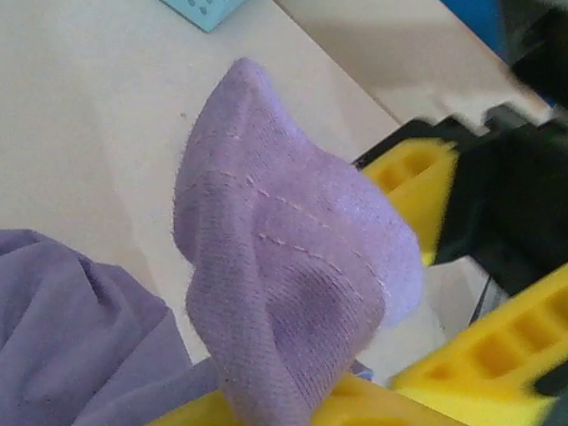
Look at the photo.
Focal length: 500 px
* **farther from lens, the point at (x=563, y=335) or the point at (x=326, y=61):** The point at (x=326, y=61).
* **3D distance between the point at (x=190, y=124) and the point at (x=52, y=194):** 0.146 m.
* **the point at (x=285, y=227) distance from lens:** 0.071 m.
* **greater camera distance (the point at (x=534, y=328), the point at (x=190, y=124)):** The point at (x=190, y=124).
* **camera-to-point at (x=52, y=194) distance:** 0.355 m.
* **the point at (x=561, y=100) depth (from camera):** 0.141 m.
